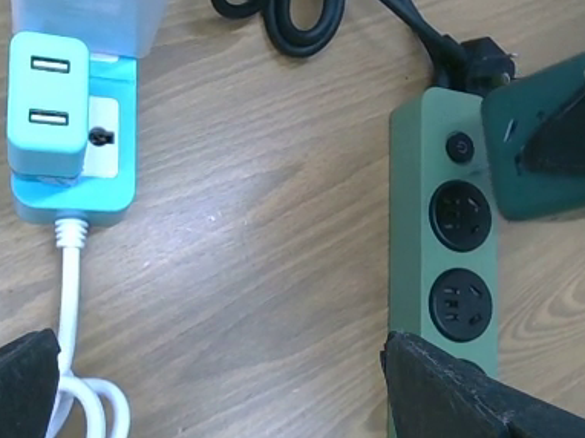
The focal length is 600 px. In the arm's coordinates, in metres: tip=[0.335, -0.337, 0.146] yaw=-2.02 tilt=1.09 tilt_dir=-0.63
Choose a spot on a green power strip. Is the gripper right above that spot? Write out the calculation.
Green power strip: at (443, 235)
Spot straight below the gripper: (140, 359)
Gap right in the image ≈ 0.142 m
Gap up in the image ≈ 0.060 m
Image right, in the arm's axes = (cos(yaw), sin(yaw)) = (cos(-2.02), sin(-2.02)) = (-0.434, -0.901)
Image up, in the arm's axes = (-sin(yaw), cos(yaw)) = (0.901, -0.434)
Move = gap right * image right + gap up * image up = 0.142 * (-0.434, -0.901) + 0.060 * (0.901, -0.434) = (-0.008, -0.154) m
Goal = tip + move = (0.335, -0.337) + (-0.008, -0.154) = (0.327, -0.491) m
Length of the move = sqrt((-0.008)^2 + (-0.154)^2) = 0.154 m
Lined up (within 0.02 m)? 0.154 >= 0.02, so no
